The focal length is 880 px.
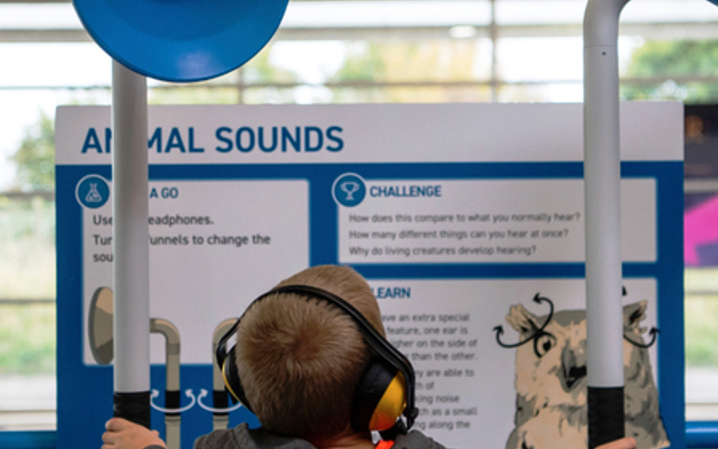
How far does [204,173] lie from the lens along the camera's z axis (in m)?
1.75

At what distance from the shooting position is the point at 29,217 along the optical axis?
7.24m

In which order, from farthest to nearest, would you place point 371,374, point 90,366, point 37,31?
point 37,31
point 90,366
point 371,374

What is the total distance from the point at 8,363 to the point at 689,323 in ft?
18.8

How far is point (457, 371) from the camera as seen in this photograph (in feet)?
5.73

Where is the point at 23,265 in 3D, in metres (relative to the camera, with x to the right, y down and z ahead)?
(-2.82, 0.34, 7.27)

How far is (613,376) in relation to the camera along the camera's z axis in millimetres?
1381

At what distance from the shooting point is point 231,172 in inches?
68.8

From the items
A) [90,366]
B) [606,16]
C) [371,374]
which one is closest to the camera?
[371,374]

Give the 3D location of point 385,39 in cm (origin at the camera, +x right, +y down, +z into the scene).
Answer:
(22, -154, 740)

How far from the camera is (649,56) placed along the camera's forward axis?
24.4 feet

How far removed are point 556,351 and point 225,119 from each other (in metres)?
0.81

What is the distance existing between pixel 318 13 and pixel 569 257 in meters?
5.98

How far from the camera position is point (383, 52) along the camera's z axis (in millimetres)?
7378

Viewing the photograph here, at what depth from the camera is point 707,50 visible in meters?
7.42

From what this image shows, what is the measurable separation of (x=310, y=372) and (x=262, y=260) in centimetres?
71

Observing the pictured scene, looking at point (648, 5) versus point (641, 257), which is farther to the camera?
point (648, 5)

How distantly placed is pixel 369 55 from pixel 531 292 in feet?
19.1

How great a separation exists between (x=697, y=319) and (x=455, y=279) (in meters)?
6.28

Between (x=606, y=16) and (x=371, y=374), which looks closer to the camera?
(x=371, y=374)

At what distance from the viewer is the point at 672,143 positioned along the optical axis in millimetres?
1771

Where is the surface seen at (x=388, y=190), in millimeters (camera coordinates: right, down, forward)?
(58, -68, 1753)
